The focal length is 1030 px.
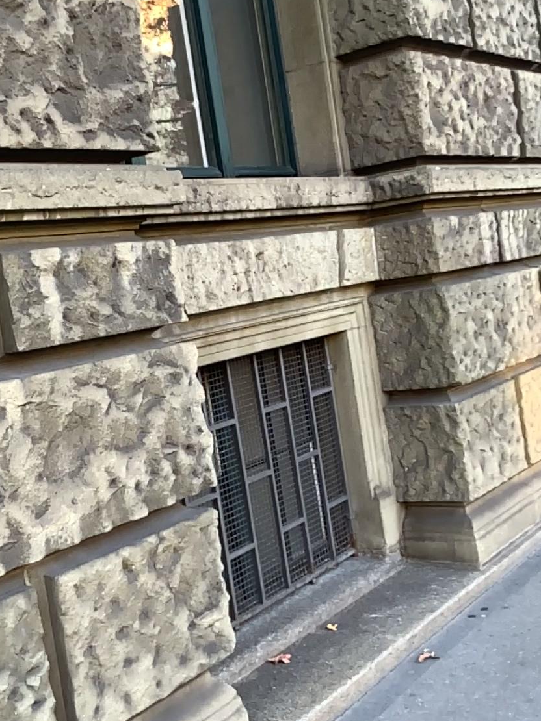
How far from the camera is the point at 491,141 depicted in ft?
16.1

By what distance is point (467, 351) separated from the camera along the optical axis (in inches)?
184

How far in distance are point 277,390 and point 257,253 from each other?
0.62 m

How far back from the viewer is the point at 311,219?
162 inches

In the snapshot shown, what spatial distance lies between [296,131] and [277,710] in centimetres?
246

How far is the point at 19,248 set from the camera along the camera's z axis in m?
2.59

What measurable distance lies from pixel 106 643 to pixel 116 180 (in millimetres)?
1244

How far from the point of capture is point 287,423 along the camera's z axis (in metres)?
4.29

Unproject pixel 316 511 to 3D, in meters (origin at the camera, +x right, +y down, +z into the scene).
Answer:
(0.20, 0.65, 4.48)

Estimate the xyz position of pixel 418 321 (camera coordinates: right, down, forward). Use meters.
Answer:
(0.66, -0.17, 4.61)

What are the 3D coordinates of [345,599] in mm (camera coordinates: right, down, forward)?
(305, 966, 4196)

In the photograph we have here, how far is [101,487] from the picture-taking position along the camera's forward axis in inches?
108

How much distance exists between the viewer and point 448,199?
185 inches

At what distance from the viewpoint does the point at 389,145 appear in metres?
4.44

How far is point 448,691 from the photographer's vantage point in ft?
11.6

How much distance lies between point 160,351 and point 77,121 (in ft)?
2.22
